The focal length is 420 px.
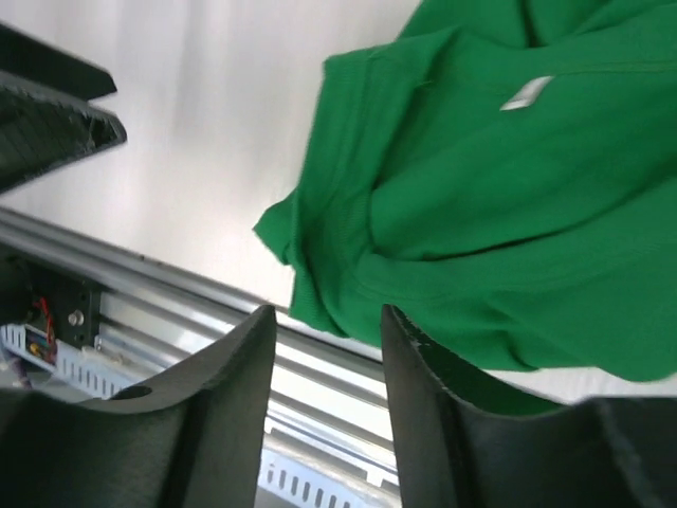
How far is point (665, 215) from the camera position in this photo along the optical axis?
16.5cm

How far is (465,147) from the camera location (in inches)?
7.69

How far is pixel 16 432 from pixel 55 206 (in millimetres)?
428

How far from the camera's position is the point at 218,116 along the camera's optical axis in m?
0.294

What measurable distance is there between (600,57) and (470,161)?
0.211 ft

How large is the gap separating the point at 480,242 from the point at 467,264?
0.012 meters

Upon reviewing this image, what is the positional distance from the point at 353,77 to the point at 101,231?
10.63 inches

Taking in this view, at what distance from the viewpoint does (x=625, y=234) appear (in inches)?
6.58

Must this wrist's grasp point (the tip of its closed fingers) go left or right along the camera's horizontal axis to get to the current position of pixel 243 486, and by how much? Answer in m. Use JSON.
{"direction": "left", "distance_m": 0.019}

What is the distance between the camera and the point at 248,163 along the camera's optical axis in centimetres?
29.1

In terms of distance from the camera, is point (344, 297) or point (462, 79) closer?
point (462, 79)

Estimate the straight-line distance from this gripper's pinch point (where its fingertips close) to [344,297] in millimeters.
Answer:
92

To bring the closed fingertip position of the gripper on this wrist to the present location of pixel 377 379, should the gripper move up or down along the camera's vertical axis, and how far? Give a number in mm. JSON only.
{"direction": "down", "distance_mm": 62}

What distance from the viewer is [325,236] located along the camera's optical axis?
0.799ft

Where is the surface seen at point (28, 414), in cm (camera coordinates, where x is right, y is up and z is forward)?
(-2.6, -1.3, 3.4)

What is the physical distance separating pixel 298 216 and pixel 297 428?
17.0cm

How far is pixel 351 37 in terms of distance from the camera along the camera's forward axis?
24.8 cm

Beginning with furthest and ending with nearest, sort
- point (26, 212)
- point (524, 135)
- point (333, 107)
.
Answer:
1. point (26, 212)
2. point (333, 107)
3. point (524, 135)

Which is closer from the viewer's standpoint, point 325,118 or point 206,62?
point 325,118

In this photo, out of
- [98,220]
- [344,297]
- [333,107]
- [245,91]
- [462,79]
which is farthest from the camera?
[98,220]

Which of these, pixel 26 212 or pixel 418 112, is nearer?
pixel 418 112

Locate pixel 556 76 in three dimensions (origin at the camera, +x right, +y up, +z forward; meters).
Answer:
(0.084, 0.070, 0.158)

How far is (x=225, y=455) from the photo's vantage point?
0.082 metres

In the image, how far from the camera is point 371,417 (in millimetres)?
285

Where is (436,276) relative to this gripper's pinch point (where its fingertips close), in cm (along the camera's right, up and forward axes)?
(5.4, 1.0, 6.3)

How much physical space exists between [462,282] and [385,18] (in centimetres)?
15.8

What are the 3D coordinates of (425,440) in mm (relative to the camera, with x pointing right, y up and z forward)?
(18, -37, 83)
